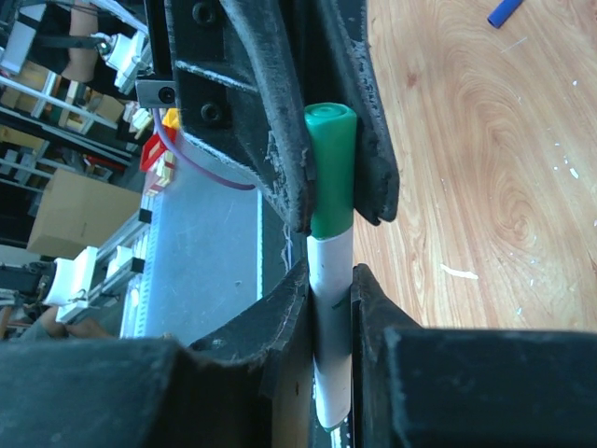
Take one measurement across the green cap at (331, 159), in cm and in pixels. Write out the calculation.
True size ≈ 3.2 cm
Opposite edges: (331, 103), (331, 237)
Size in the image = 237 - 103 = 134 px
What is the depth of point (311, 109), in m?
0.090
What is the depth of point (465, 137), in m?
0.341
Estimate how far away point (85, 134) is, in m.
4.073
